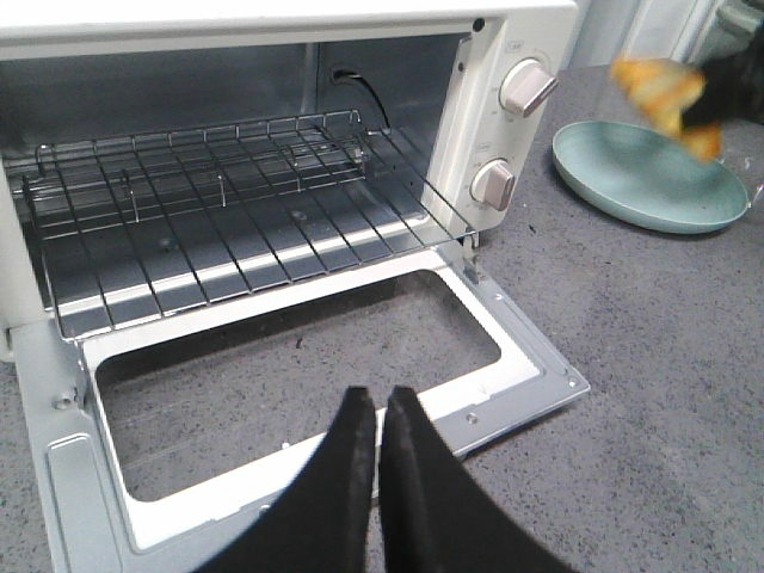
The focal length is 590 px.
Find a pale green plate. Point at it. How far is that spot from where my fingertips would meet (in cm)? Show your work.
Where the fingertips would meet: pixel (380, 430), depth ≈ 11.6 cm
Pale green plate: pixel (635, 173), depth ≈ 62.9 cm
Ahead = object depth - fingertip depth = 62.9 - 11.6 = 51.3 cm
Right of the fingertips ≈ 26.9 cm
Down from the fingertips ≈ -12.8 cm
Straight-line distance = √(ahead² + right² + down²) = √(51.3² + 26.9² + (-12.8)²) = 59.3 cm
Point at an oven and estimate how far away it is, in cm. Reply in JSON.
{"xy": [251, 197], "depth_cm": 45.0}
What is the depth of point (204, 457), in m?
0.320
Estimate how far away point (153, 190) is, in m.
0.438
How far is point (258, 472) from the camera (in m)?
0.282
